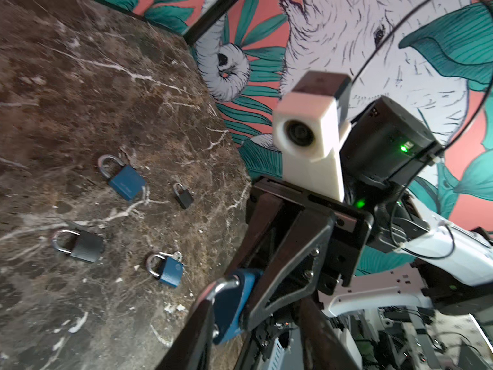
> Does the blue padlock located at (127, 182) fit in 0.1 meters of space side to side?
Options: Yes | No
Yes
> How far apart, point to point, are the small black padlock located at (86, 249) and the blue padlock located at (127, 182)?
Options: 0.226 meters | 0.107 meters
0.107 meters
